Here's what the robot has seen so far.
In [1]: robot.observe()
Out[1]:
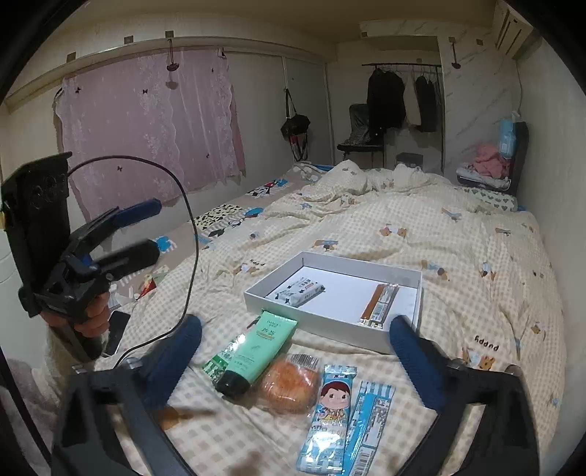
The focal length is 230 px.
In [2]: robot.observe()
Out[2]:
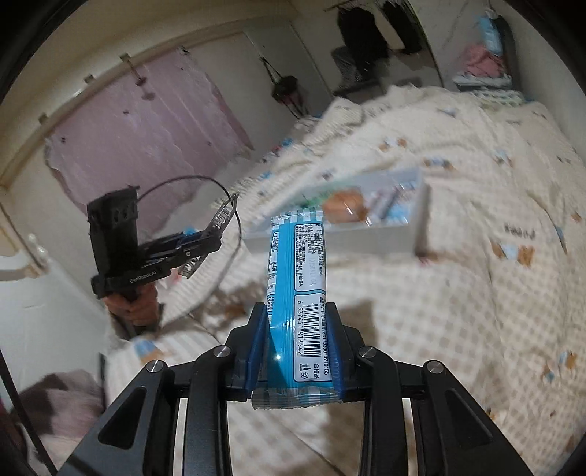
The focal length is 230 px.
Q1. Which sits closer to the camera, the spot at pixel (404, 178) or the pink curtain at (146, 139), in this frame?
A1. spot at pixel (404, 178)

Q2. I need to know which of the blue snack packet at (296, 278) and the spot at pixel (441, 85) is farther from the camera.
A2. spot at pixel (441, 85)

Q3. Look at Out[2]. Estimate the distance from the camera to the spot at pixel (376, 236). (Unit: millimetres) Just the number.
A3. 216

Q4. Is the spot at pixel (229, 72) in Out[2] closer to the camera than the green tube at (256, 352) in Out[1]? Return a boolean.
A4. False

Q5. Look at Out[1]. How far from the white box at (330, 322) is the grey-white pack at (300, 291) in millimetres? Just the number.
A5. 110

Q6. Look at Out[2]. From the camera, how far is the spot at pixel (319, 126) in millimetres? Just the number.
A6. 953

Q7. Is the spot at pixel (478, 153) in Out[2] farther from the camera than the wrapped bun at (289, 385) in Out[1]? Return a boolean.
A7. True

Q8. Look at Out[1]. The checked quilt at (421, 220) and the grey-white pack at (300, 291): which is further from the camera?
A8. checked quilt

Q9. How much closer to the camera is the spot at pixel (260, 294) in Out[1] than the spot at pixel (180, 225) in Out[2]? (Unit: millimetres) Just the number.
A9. 1128

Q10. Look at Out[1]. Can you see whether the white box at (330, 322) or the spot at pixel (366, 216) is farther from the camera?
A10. spot at pixel (366, 216)

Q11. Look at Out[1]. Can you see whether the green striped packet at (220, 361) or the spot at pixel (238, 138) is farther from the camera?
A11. spot at pixel (238, 138)

